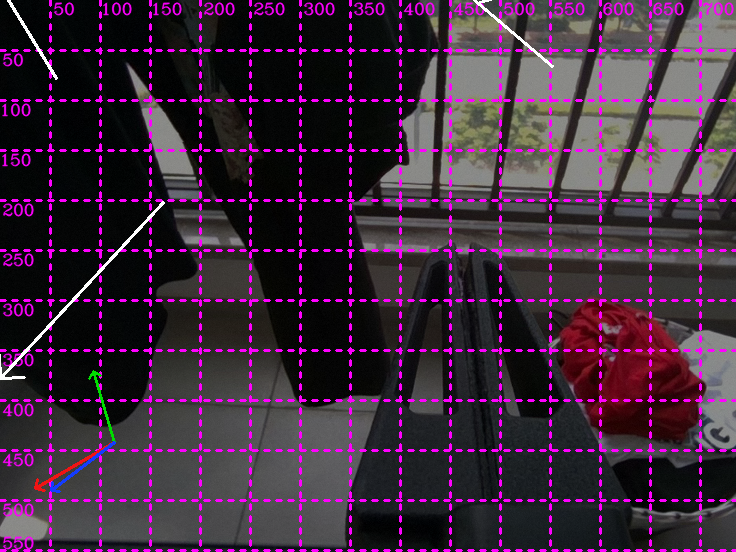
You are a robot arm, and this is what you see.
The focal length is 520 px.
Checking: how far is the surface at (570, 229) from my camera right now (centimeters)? About 121 centimetres.
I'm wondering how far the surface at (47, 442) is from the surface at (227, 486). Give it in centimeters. About 41 centimetres.
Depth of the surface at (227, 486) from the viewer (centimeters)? About 105 centimetres.
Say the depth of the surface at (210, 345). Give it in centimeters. About 129 centimetres.
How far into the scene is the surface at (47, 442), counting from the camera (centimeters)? About 114 centimetres.
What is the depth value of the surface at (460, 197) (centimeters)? About 124 centimetres.
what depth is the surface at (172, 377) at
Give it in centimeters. About 121 centimetres.
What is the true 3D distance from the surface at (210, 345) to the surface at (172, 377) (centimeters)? About 12 centimetres.
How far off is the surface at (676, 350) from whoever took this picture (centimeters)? About 68 centimetres.
